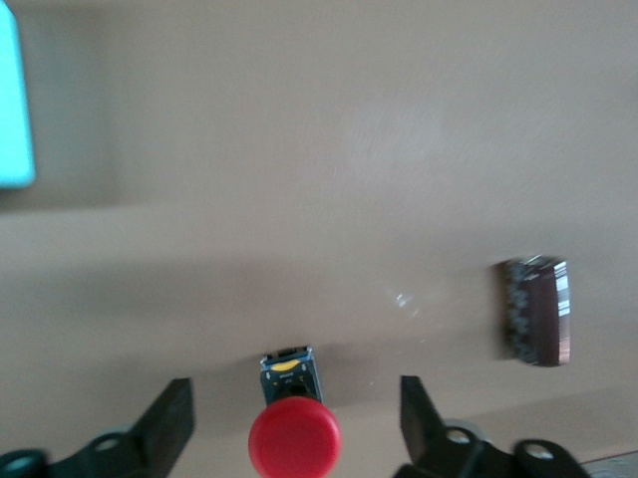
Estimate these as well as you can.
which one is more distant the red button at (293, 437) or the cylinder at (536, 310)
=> the cylinder
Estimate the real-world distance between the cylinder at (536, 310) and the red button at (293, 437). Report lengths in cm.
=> 16 centimeters
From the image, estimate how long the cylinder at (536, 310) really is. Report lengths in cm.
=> 6 centimeters
